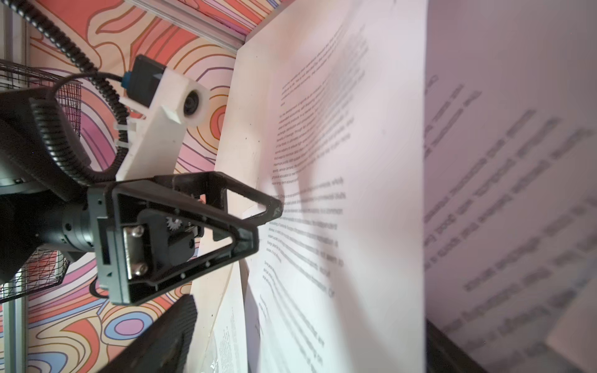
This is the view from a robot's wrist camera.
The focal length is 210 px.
Question: In the actual world, the spot at pixel (508, 223) is how far from the spot at pixel (53, 21) in cm? Number only.
Answer: 68.4

Question: Camera distance of the spot at pixel (147, 31) in cm? Number only.
Answer: 45.6

Question: What distance separates the spot at pixel (333, 51) from the camera in cm? Number only.
Answer: 14.7

